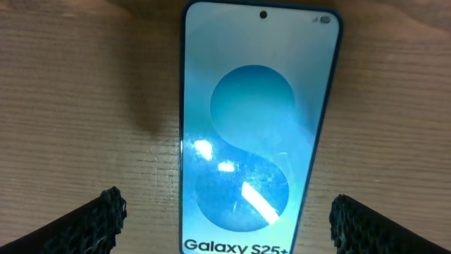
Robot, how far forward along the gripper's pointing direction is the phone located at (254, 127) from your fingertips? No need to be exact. 0.04m or so.
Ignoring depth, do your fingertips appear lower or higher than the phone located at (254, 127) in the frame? In the frame, the fingertips appear lower than the phone located at (254, 127).
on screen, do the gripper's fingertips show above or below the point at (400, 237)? The gripper's fingertips appear above the point at (400, 237) in the frame.
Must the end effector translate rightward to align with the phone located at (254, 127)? Yes
